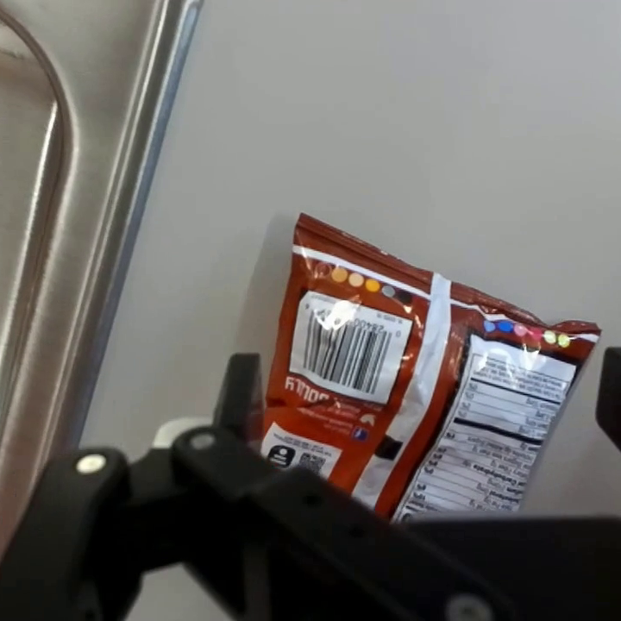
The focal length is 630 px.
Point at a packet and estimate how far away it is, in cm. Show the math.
Pixel: (423, 376)
Endpoints: (277, 339), (542, 440)
Apparent size = sqrt((542 - 277)^2 + (440 - 339)^2) = 284 px
True size ≈ 11.3 cm
Depth = focal length * true size / apparent size = 630 * 11.3 / 284 = 25.1 cm
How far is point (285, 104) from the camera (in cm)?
23.8
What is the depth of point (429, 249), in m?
0.256
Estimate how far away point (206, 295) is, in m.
0.261
